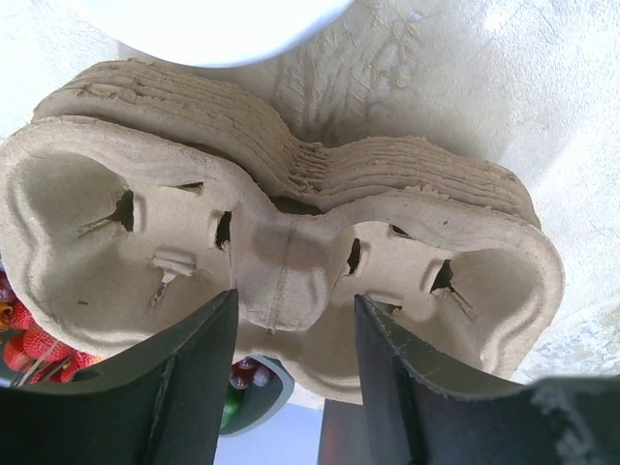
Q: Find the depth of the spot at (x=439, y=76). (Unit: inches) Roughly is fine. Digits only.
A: 7
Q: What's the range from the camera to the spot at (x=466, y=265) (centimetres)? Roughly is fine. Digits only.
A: 17
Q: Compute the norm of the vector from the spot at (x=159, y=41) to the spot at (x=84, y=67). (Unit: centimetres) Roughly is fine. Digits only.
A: 14
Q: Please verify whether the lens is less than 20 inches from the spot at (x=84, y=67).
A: Yes
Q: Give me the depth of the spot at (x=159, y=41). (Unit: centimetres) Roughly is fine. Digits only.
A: 9
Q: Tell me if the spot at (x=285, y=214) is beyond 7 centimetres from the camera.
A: Yes
